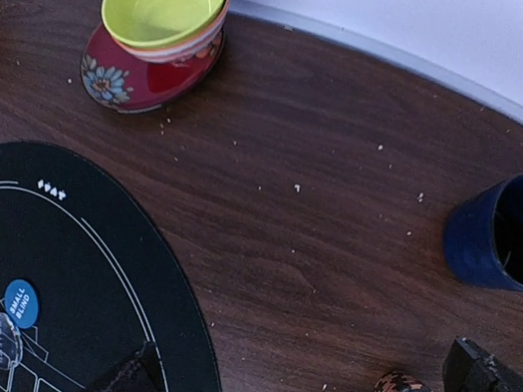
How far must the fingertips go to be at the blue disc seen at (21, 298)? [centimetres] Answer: 31.3 centimetres in a straight line.
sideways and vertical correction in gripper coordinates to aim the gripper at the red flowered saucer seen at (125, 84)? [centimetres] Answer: Move 17.9 centimetres to the left and 6.2 centimetres up.
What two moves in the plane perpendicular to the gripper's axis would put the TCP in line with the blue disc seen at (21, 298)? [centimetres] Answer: Aligning the claw with the blue disc seen at (21, 298) in the end effector's frame takes 27.3 centimetres to the left and 10.6 centimetres down.
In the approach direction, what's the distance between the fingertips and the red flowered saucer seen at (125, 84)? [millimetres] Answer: Estimated 249 millimetres.
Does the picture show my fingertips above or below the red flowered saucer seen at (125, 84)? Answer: The fingertips appear below the red flowered saucer seen at (125, 84) in the picture.
